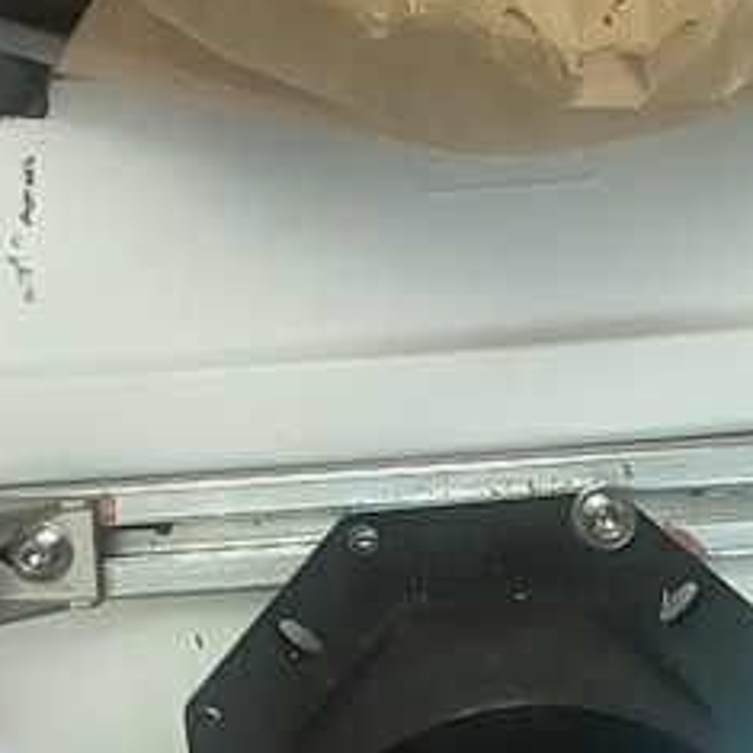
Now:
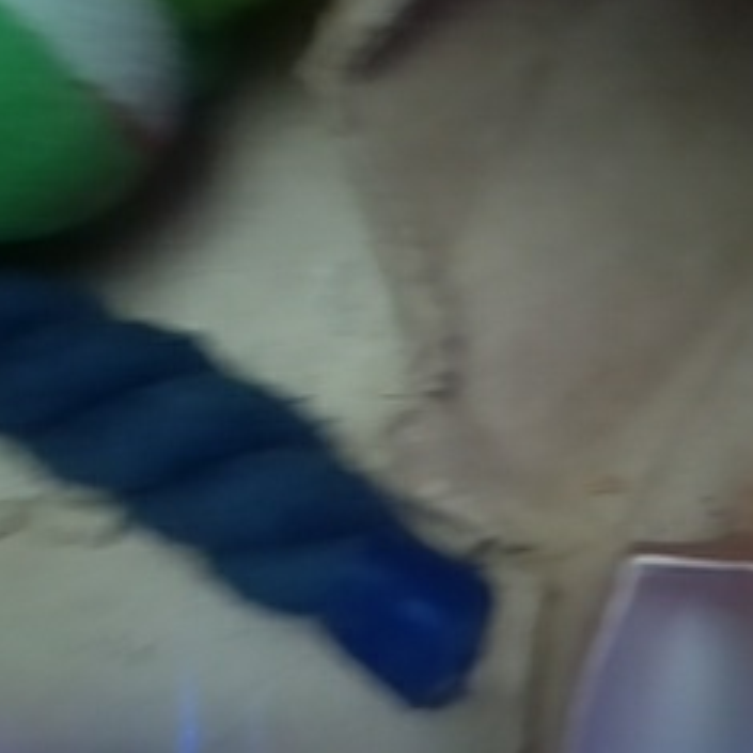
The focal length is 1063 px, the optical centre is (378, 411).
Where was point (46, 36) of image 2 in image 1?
out of view
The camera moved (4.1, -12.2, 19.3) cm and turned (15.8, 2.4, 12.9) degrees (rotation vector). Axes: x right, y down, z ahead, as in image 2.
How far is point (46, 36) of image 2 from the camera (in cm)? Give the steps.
Same point in image 1: out of view, so can't triangulate
Depth by eye ≈ 7.7 cm
